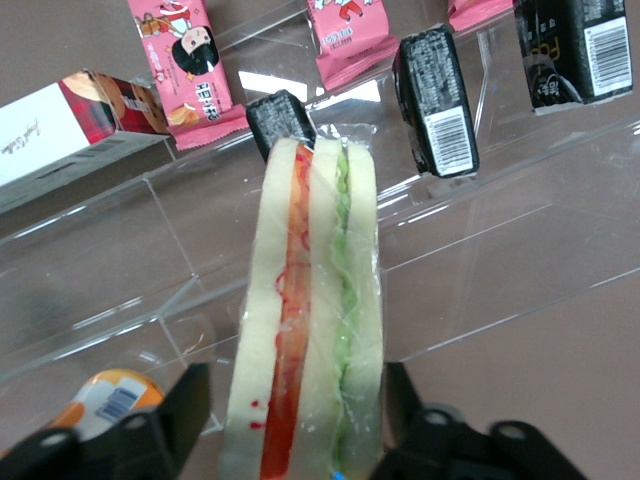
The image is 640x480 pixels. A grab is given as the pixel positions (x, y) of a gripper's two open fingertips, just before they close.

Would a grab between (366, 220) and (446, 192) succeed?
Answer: No

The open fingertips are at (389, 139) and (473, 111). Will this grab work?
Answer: Yes

